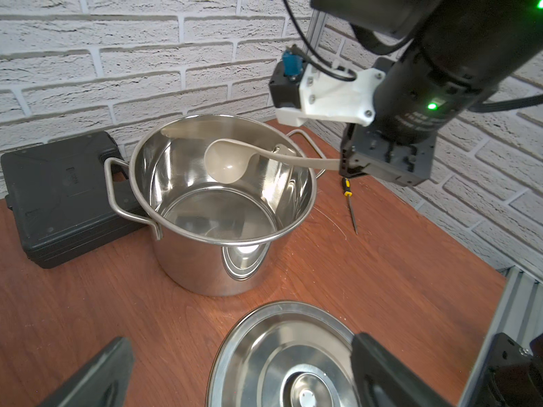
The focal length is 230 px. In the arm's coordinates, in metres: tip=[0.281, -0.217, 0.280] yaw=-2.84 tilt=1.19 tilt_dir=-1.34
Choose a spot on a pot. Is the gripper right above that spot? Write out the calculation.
Pot: at (253, 211)
Where the gripper would land: (206, 398)
Offset right in the picture ≈ 0.069 m
Offset up in the picture ≈ 0.298 m
Picture right, in the arm's axes = (cos(yaw), sin(yaw)) = (cos(-2.84), sin(-2.84)) = (-0.955, -0.297)
Picture up, in the arm's axes = (-sin(yaw), cos(yaw)) = (0.297, -0.955)
Move = offset right × picture right + offset up × picture up = 0.069 × (-0.955, -0.297) + 0.298 × (0.297, -0.955) = (0.023, -0.305) m
Goal = tip + move = (0.281, -0.217) + (0.023, -0.305) = (0.304, -0.522) m
Length of the move = √(0.023² + (-0.305)²) = 0.306 m
Lined up (within 0.02 m)? 0.306 ≥ 0.02, so no
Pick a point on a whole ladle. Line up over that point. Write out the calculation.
Whole ladle: at (228, 154)
Where the gripper would land: (206, 398)
Offset right in the picture ≈ 0.002 m
Offset up in the picture ≈ 0.345 m
Picture right, in the arm's axes = (cos(yaw), sin(yaw)) = (cos(-2.84), sin(-2.84)) = (-0.955, -0.297)
Picture up, in the arm's axes = (-sin(yaw), cos(yaw)) = (0.297, -0.955)
Move = offset right × picture right + offset up × picture up = 0.002 × (-0.955, -0.297) + 0.345 × (0.297, -0.955) = (0.101, -0.330) m
Goal = tip + move = (0.281, -0.217) + (0.101, -0.330) = (0.382, -0.547) m
Length of the move = √(0.101² + (-0.330)²) = 0.345 m
Lined up to begin with (within 0.02 m)? 0.345 ≥ 0.02, so no
